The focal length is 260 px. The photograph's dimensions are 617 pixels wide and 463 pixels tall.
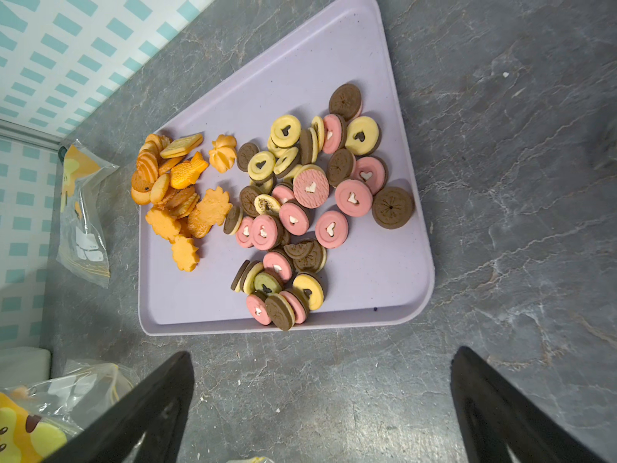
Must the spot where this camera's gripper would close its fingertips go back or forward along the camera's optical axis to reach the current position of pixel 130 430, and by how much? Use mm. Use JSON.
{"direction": "back", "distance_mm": 27}

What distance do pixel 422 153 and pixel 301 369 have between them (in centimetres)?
20.1

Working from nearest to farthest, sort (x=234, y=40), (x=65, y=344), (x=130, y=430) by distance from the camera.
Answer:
1. (x=130, y=430)
2. (x=234, y=40)
3. (x=65, y=344)

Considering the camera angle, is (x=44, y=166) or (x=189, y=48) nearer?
(x=189, y=48)

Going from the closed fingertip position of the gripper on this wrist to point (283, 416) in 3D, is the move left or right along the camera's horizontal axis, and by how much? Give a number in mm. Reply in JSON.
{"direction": "left", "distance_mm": 27}

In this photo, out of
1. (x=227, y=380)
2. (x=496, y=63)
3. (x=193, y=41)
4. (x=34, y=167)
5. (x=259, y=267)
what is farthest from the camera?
(x=34, y=167)

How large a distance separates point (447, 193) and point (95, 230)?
0.518 metres

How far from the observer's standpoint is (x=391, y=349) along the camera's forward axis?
19.8 centimetres

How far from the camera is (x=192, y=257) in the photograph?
0.314 meters

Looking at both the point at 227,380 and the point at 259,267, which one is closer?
the point at 259,267

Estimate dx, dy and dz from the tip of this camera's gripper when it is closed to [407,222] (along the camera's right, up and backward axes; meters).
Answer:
(0.068, 0.054, -0.091)

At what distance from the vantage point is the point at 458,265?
0.584 ft

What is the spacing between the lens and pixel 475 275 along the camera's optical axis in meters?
0.172

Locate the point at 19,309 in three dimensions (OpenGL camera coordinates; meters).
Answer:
(-0.687, -0.173, -0.649)

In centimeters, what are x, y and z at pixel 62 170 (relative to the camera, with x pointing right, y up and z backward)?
(-59.1, 13.8, -64.3)

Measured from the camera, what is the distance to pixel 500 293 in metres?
0.164

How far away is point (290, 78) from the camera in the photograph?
10.71 inches

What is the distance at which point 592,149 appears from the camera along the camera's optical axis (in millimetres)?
145

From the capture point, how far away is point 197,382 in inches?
12.32

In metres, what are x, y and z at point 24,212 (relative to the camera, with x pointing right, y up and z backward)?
(-0.712, 0.046, -0.676)

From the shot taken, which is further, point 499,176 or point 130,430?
point 499,176

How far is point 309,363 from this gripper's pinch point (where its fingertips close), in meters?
0.152

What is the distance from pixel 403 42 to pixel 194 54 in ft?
1.039

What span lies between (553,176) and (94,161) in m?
0.611

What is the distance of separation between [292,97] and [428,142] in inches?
5.76

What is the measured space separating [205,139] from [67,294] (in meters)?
0.477

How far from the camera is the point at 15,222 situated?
66.1 cm
